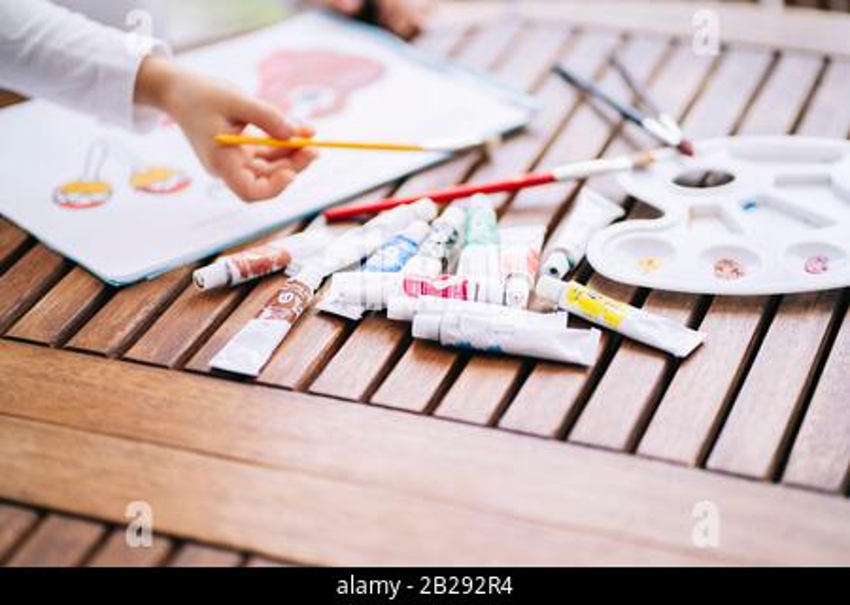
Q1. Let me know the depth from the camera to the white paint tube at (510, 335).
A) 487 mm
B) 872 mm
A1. B

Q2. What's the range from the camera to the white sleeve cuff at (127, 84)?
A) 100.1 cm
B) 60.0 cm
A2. A

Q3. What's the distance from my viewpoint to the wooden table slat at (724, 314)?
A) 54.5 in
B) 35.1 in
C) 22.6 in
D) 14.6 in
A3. B

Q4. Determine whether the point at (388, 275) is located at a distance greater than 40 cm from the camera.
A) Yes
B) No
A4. A

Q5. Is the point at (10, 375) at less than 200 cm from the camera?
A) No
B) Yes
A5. B

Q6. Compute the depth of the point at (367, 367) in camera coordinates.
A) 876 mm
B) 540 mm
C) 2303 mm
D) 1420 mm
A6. A

